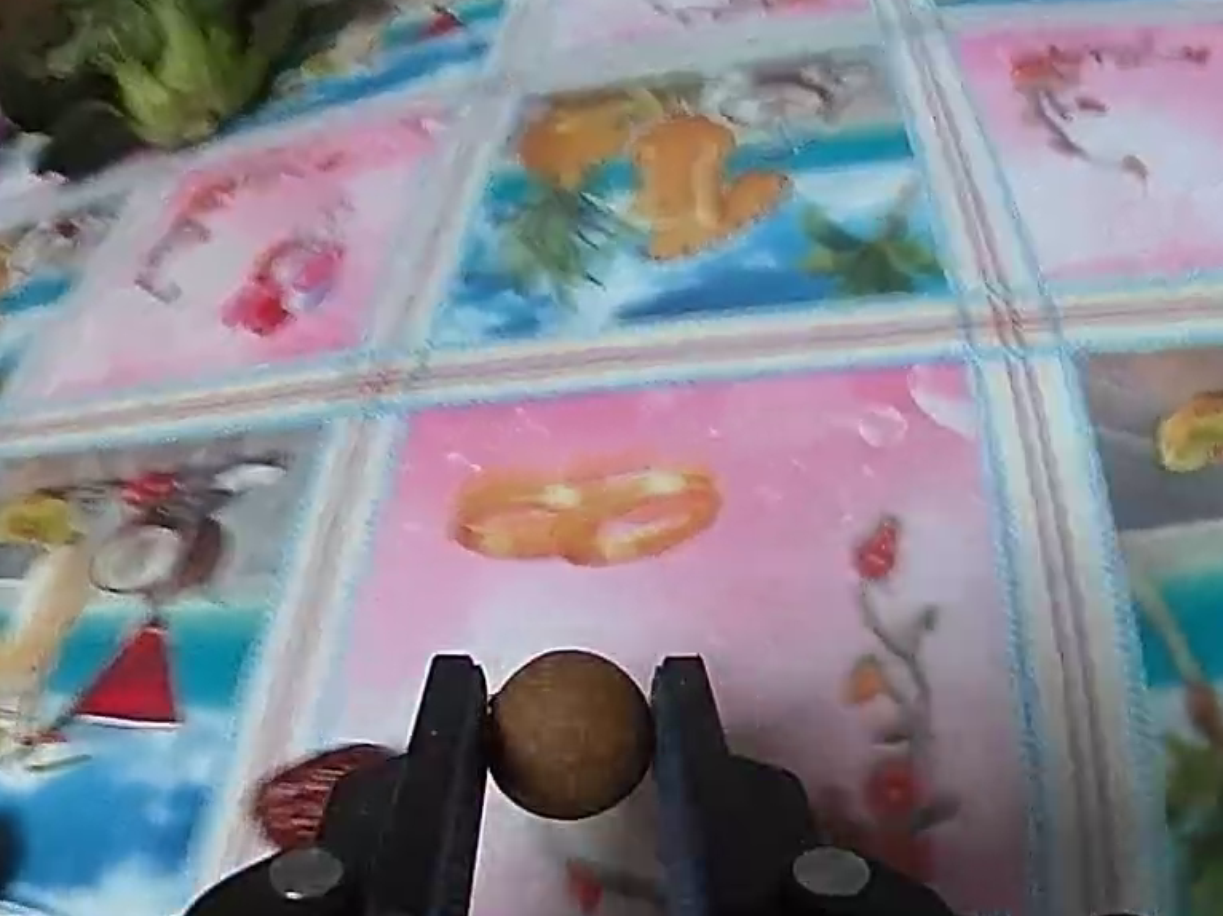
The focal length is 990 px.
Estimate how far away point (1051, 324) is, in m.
0.19
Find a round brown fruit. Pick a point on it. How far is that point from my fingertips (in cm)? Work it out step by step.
Where the fingertips would meet: pixel (574, 701), depth ≈ 12.9 cm
Round brown fruit: pixel (564, 722), depth ≈ 11.0 cm
Forward = object depth - fingertip depth = 11.0 - 12.9 = -1.9 cm
Right of the fingertips ≈ -0.1 cm
Down from the fingertips ≈ -0.3 cm
Total distance = √(forward² + right² + down²) = √((-1.9)² + (-0.1)² + (-0.3)²) = 1.9 cm
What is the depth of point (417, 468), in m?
0.21
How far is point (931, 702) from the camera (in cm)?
14.8
